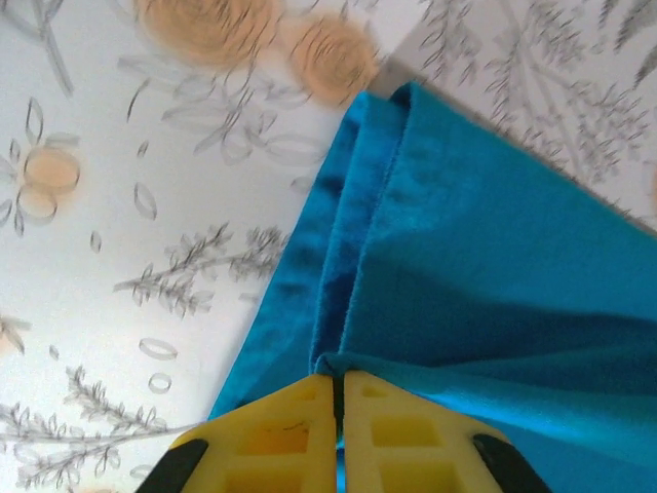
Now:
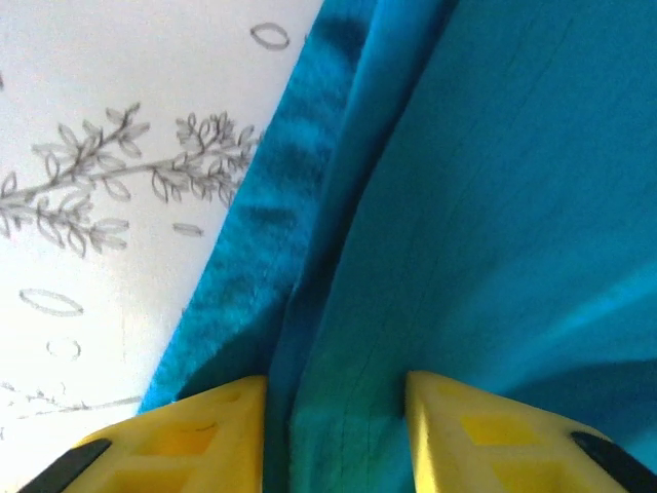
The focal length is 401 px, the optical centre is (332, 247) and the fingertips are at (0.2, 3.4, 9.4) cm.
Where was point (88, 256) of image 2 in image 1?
[186, 316]
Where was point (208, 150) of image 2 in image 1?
[265, 248]
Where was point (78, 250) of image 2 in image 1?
[180, 312]
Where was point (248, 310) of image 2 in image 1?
[279, 353]
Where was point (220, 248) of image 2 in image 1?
[262, 310]
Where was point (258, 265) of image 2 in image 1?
[285, 321]
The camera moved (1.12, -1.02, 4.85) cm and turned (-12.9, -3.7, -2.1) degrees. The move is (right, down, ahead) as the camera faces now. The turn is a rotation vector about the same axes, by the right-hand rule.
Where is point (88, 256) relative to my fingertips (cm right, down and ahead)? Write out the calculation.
Match in image 1: (186, 316)
Lens distortion: small
With the camera's turn undone = (186, 316) rotated by (12.9, 3.7, 2.1) degrees = (216, 220)
Disparity in x = 216 - 88 = 128 px
Pixels from centre = 216 - 332 = -116 px
Depth = (focal length · move right - pixels from centre · move ahead) / disparity = (401 · 1.12 - (-116) · 4.85) / 128 = (449.12 - (-562.6)) / 128 = 1011.72 / 128 = 7.9 cm
Right of the camera = (x - centre x) · depth / focal length = (88 - 332) · 7.9 / 401 = -4.8 cm
Down from the camera = (y - centre y) · depth / focal length = (256 - 247) · 7.9 / 401 = 0.2 cm
Offset = (right, down, depth) - fingertips = (-4.8, 0.2, 7.9) - (0.2, 3.4, 9.4) = (-5.0, -3.2, -1.5) cm
Between the fingers? no
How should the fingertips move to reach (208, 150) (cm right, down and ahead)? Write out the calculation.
Match in image 1: (265, 248)
Lens distortion: small
With the camera's turn undone = (265, 248) rotated by (12.9, 3.7, 2.1) degrees = (292, 155)
Disparity in x = 292 - 208 = 84 px
Pixels from centre = 292 - 332 = -40 px
Depth = (focal length · move right - pixels from centre · move ahead) / disparity = (401 · 1.12 - (-40) · 4.85) / 84 = (449.12 - (-194)) / 84 = 643.12 / 84 = 7.7 cm
Right of the camera = (x - centre x) · depth / focal length = (208 - 332) · 7.7 / 401 = -2.4 cm
Down from the camera = (y - centre y) · depth / focal length = (150 - 247) · 7.7 / 401 = -1.9 cm
Offset = (right, down, depth) - fingertips = (-2.4, -1.9, 7.7) - (0.2, 3.4, 9.4) = (-2.6, -5.3, -1.7) cm
Between the fingers? no
